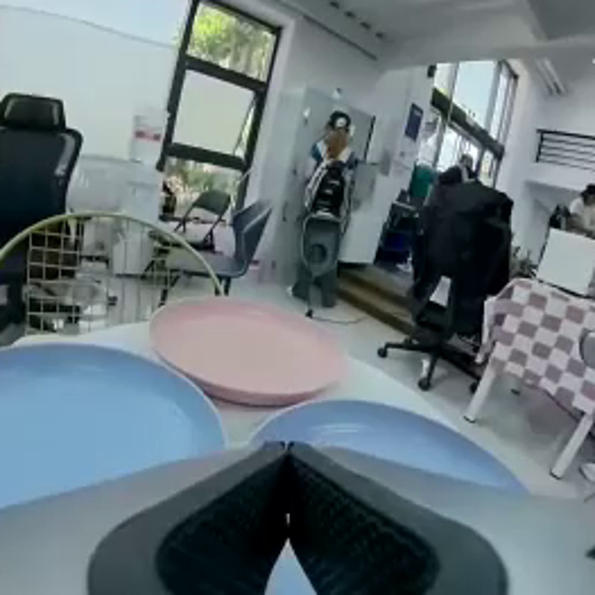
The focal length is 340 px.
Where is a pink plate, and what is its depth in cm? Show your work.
Location: (254, 356)
Endpoints: (151, 329), (342, 377)
Size in the image = √((342 − 151)² + (377 − 329)²) = 197 px
True size ≈ 24.0 cm
Distance from the camera = focal length × true size ÷ size in the image = 340 × 24.0 ÷ 197 = 41.4 cm
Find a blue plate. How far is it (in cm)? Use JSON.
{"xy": [7, 428], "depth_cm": 21.7}
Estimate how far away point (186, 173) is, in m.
3.102
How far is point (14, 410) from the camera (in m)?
0.234
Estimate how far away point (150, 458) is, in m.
0.242
